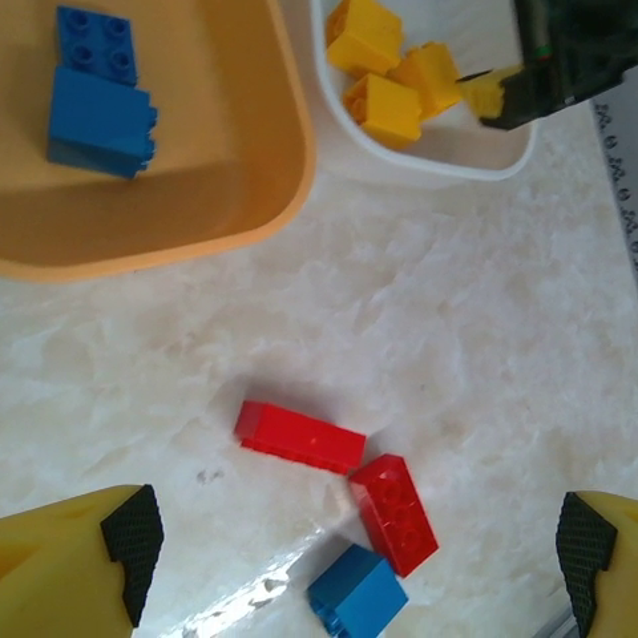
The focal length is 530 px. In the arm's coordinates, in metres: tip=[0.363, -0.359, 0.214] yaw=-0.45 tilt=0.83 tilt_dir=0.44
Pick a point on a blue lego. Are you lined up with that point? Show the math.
Blue lego: pixel (96, 45)
Going straight down, the gripper lands at: (131, 443)
Error right in the image ≈ -0.034 m
Error up in the image ≈ 0.181 m
Image right, in the arm's axes = (cos(yaw), sin(yaw)) = (cos(-0.45), sin(-0.45)) = (0.900, -0.435)
Image up, in the arm's axes = (-sin(yaw), cos(yaw)) = (0.435, 0.900)
Move = error right * image right + error up * image up = -0.034 * (0.900, -0.435) + 0.181 * (0.435, 0.900) = (0.048, 0.178) m
Goal = tip + move = (0.363, -0.359) + (0.048, 0.178) = (0.411, -0.181) m
Length of the move = sqrt(0.048^2 + 0.178^2) = 0.184 m
Lined up (within 0.02 m)? 0.184 >= 0.02, so no
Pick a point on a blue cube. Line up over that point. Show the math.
Blue cube: pixel (103, 122)
Going straight down, the gripper lands at: (131, 443)
Error right in the image ≈ -0.030 m
Error up in the image ≈ 0.140 m
Image right, in the arm's axes = (cos(yaw), sin(yaw)) = (cos(-0.45), sin(-0.45)) = (0.900, -0.435)
Image up, in the arm's axes = (-sin(yaw), cos(yaw)) = (0.435, 0.900)
Move = error right * image right + error up * image up = -0.030 * (0.900, -0.435) + 0.140 * (0.435, 0.900) = (0.034, 0.139) m
Goal = tip + move = (0.363, -0.359) + (0.034, 0.139) = (0.397, -0.220) m
Length of the move = sqrt(0.034^2 + 0.139^2) = 0.143 m
Lined up to begin with (within 0.02 m)? 0.143 >= 0.02, so no
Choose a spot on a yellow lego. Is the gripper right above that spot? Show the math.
Yellow lego: pixel (383, 106)
Going straight down, the gripper lands at: (131, 443)
Error right in the image ≈ 0.119 m
Error up in the image ≈ 0.197 m
Image right, in the arm's axes = (cos(yaw), sin(yaw)) = (cos(-0.45), sin(-0.45)) = (0.900, -0.435)
Image up, in the arm's axes = (-sin(yaw), cos(yaw)) = (0.435, 0.900)
Move = error right * image right + error up * image up = 0.119 * (0.900, -0.435) + 0.197 * (0.435, 0.900) = (0.193, 0.126) m
Goal = tip + move = (0.363, -0.359) + (0.193, 0.126) = (0.556, -0.233) m
Length of the move = sqrt(0.193^2 + 0.126^2) = 0.230 m
Lined up (within 0.02 m)? 0.230 >= 0.02, so no
